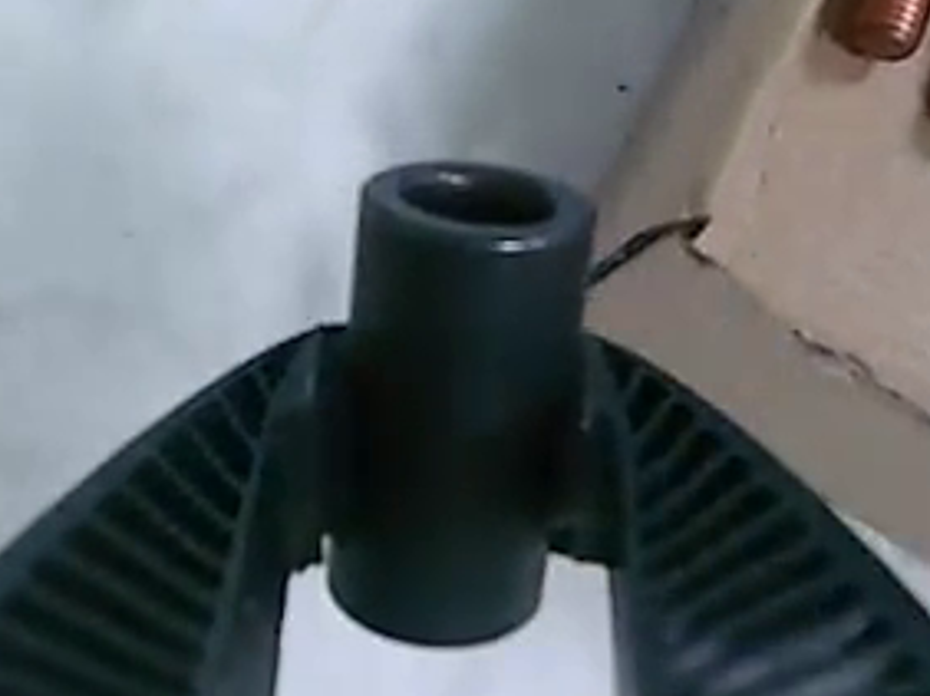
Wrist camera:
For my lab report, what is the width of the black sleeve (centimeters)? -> 2.1 cm
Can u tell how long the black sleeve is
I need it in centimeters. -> 4.2 cm
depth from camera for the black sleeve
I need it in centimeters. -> 12.3 cm
